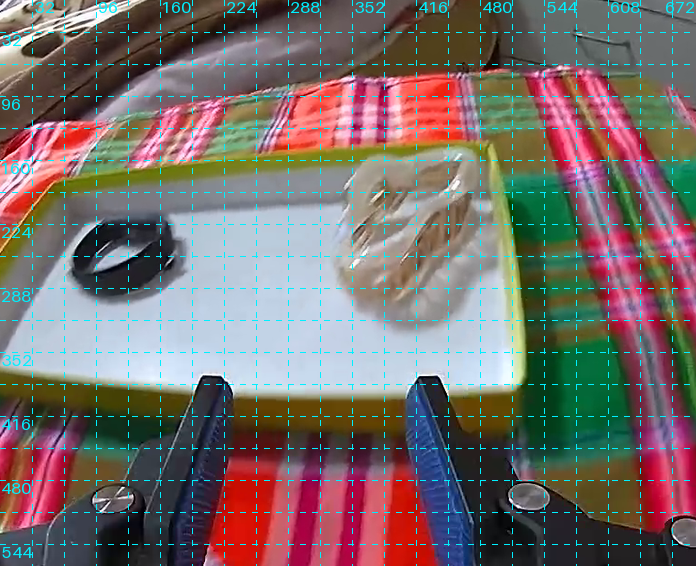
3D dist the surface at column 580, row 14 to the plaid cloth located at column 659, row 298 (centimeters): 72
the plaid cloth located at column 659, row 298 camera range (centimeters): 23
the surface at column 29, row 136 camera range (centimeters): 44
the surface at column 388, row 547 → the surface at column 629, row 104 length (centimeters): 33
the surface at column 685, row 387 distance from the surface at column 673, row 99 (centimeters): 25
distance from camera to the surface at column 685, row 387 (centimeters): 20
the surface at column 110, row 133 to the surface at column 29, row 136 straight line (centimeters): 10
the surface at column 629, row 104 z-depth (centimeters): 34
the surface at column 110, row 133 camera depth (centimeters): 42
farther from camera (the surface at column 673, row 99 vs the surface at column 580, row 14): surface at column 580, row 14
